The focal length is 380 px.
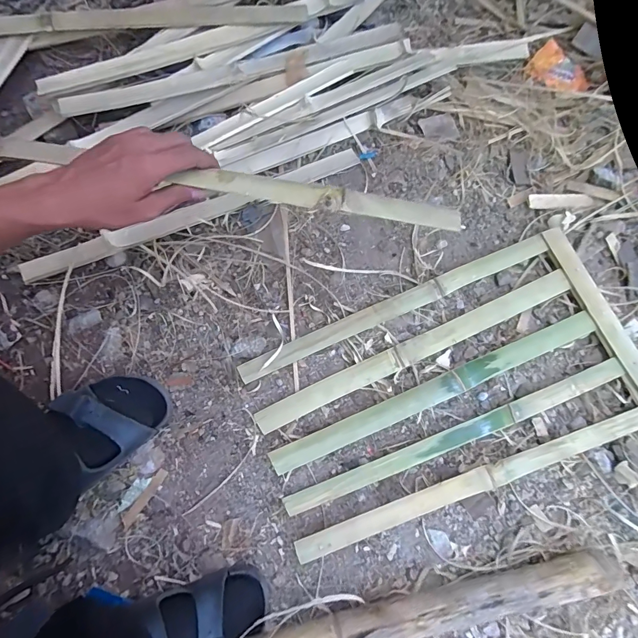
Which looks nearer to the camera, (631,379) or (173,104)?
(631,379)

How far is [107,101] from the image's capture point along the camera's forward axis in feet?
1.719

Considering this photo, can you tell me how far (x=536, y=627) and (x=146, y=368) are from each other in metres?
0.577

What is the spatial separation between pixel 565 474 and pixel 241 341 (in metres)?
0.450

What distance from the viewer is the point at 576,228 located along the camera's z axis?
55.4 centimetres

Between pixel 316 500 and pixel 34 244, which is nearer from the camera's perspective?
pixel 316 500

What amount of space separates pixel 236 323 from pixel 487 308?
0.350 metres

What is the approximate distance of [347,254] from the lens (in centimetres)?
55.2

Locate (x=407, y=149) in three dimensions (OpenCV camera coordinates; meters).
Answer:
(0.136, -0.262, 0.581)

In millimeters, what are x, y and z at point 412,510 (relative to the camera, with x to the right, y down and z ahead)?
(112, 229, 450)

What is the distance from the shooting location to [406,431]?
49.7cm

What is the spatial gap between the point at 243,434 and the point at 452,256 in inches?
15.36

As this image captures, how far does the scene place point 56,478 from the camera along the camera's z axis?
1.334 feet

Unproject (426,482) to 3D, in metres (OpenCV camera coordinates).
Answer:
(0.138, 0.209, 0.482)

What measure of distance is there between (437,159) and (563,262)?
23.5 centimetres

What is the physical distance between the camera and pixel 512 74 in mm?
600

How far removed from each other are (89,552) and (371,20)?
85.7cm

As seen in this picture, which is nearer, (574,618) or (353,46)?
(574,618)

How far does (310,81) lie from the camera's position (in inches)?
21.83

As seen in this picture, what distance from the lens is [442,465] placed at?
49.1 cm

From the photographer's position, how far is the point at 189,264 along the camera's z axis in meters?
0.534
